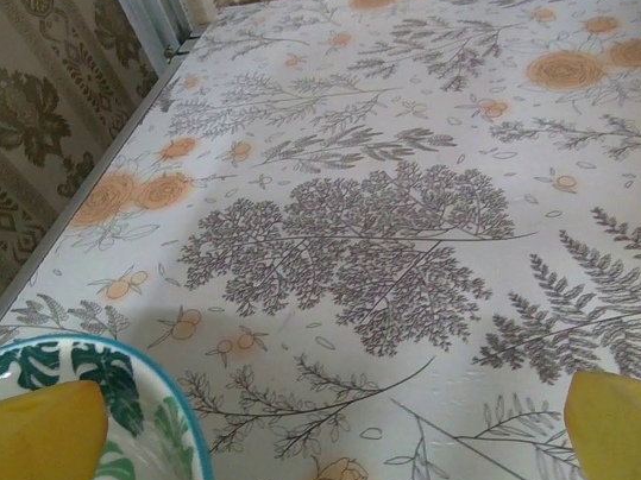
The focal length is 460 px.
What's the distance from my viewpoint to point column 237, row 132 in cm? Leave out the unit.
=> 29.0
Which is the more distant of point column 319, row 323 and point column 520, row 73?
=> point column 520, row 73
In this picture, how far from the camera is point column 57, row 390 in cm? Leave out the unit.
=> 8.7
What distance separates point column 533, row 316 from the camera in cm? Leave out the unit.
=> 17.0
Give me the range from the camera to point column 332, row 389. Use cm. Leave out the unit.
=> 16.9
Tell me the distance from the viewpoint to point column 370, row 303. Use cm. Leave out the unit.
=> 18.9
What's the 3D distance point column 237, row 132 to point column 370, row 303 in cm? Leave out the unit.
=> 15.6
